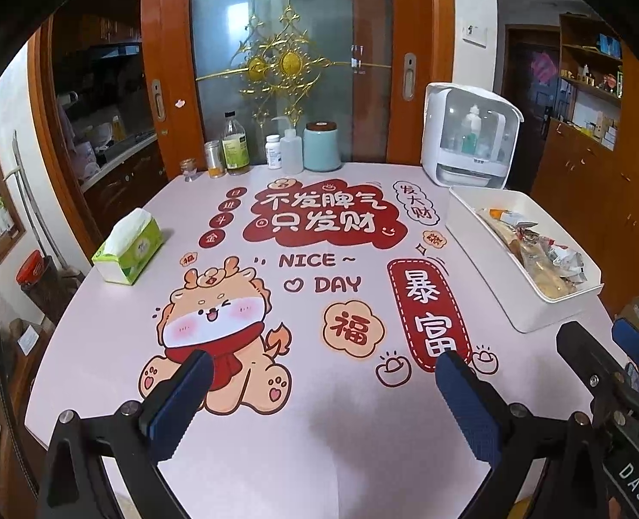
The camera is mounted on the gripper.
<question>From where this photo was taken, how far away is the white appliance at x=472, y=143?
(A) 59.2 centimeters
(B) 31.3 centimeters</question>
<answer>(A) 59.2 centimeters</answer>
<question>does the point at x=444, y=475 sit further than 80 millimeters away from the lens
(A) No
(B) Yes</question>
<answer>(B) Yes</answer>
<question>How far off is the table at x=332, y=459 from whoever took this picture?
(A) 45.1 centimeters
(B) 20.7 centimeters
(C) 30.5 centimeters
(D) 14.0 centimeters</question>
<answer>(B) 20.7 centimeters</answer>
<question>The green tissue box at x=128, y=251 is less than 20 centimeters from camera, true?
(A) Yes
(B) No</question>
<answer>(B) No</answer>
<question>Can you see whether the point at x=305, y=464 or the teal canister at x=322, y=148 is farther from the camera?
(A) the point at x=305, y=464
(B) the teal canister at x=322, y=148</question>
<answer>(B) the teal canister at x=322, y=148</answer>
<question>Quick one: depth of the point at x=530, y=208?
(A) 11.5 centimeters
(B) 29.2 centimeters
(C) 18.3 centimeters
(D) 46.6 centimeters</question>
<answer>(D) 46.6 centimeters</answer>
